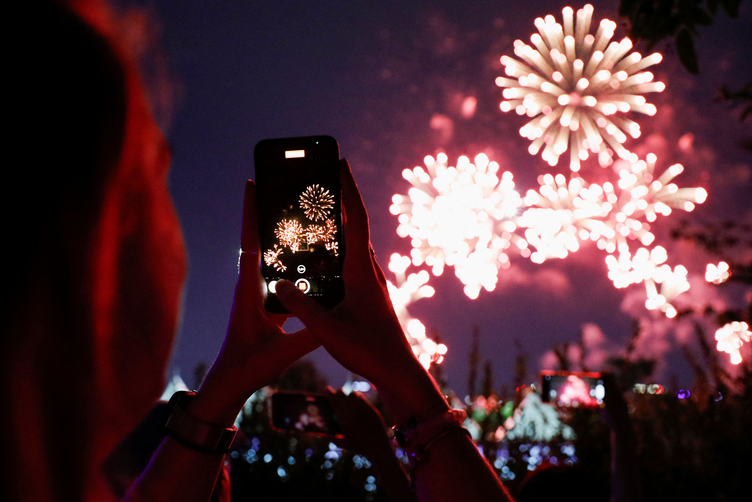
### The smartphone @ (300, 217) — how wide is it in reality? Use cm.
7.3 cm

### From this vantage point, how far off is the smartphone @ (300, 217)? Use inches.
21.5 in

